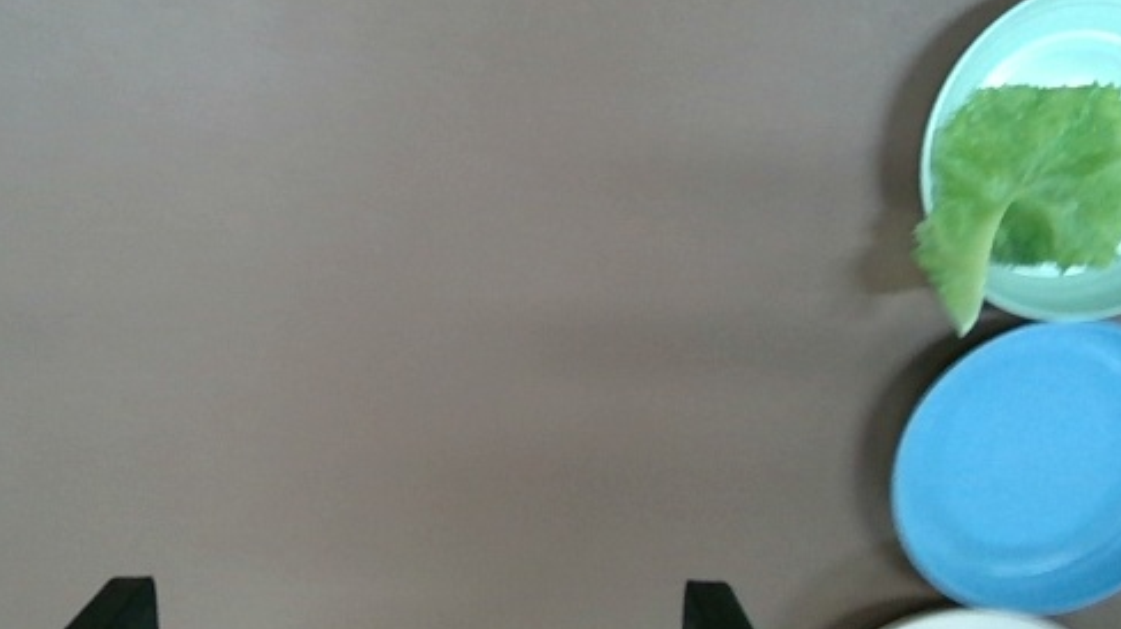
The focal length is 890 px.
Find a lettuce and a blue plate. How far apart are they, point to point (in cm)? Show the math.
Lettuce: at (1044, 171), depth ≈ 52.0 cm
Blue plate: at (1048, 478), depth ≈ 57.6 cm
Difference in the image plane ≈ 19.7 cm
Depth difference = 57.6 - 52.0 = 5.6 cm
Distance = √(difference in the image plane² + depth difference²) = √(19.7² + 5.6²) = 20.5 cm
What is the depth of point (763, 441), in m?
0.577
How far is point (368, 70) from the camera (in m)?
0.522
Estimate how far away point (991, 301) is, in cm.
52.9
